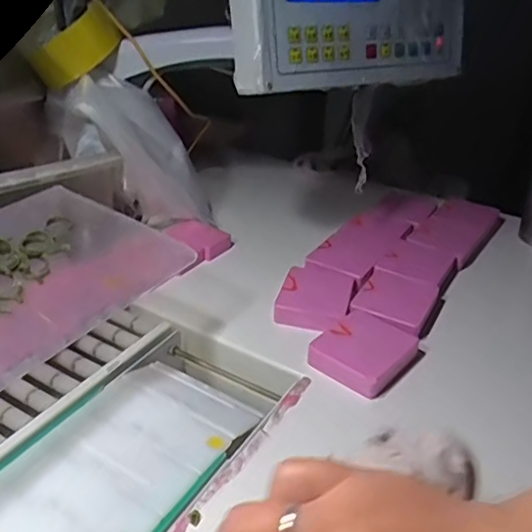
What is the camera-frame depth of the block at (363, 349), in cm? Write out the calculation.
Edges: (325, 330), (401, 372)
True size across the line of sight: about 7.6 cm
Size in the image = sqrt((401 - 325)^2 + (372 - 330)^2) = 87 px
Focal length: about 570 px
Distance from the camera = focal length * true size / size in the image = 570 * 7.6 / 87 = 49.8 cm
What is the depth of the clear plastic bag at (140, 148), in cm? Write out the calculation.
Edges: (84, 75), (183, 220)
True size across the line of sight: about 19.8 cm
Size in the image = sqrt((183 - 84)^2 + (220 - 75)^2) = 176 px
Distance from the camera = focal length * true size / size in the image = 570 * 19.8 / 176 = 64.1 cm
